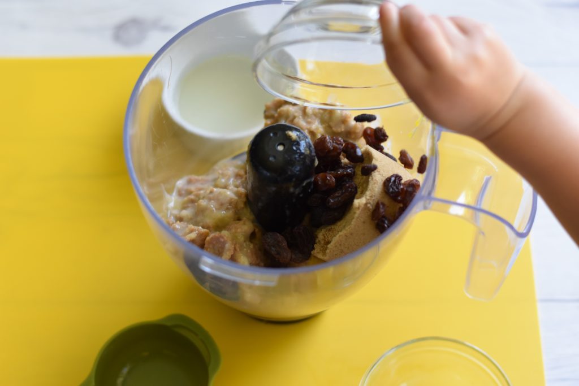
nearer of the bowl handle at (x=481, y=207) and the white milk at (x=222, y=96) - The bowl handle.
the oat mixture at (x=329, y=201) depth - 0.443 m.
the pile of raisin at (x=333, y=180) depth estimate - 0.455 m.
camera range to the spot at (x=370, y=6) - 0.399 m.
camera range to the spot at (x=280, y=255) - 0.448 m.
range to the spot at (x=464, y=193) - 0.441 m.
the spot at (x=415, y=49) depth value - 0.370 m.
